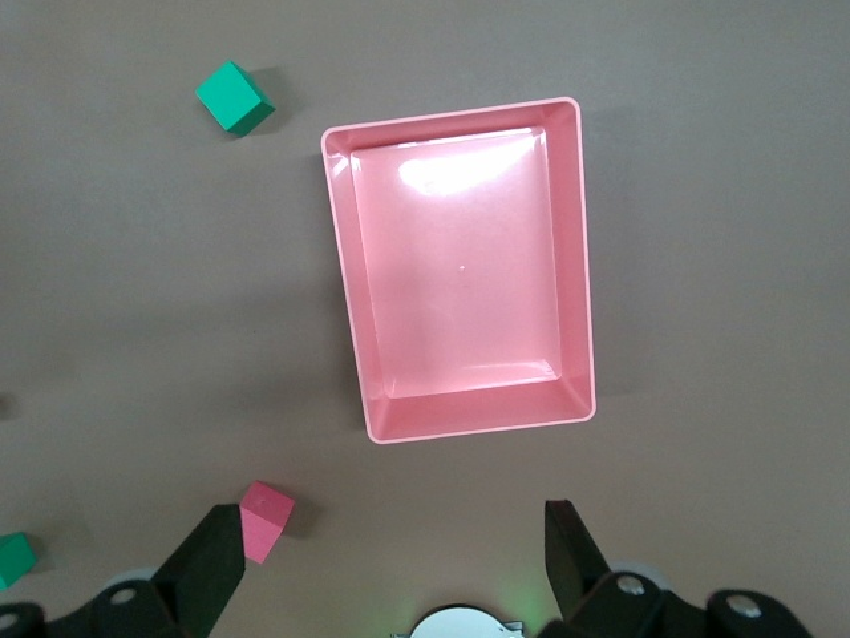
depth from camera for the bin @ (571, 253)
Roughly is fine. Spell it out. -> Fifty-three centimetres.
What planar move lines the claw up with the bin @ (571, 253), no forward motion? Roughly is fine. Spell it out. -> Right by sixteen centimetres, then up by nine centimetres.
